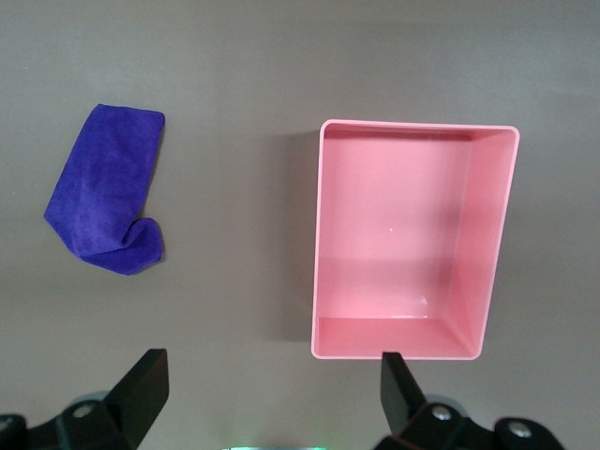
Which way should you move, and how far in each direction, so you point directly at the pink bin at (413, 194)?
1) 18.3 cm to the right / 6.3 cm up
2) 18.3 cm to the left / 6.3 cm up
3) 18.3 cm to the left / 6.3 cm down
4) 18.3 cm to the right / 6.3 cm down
1)
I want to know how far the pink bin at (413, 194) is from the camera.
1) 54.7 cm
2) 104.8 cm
1)
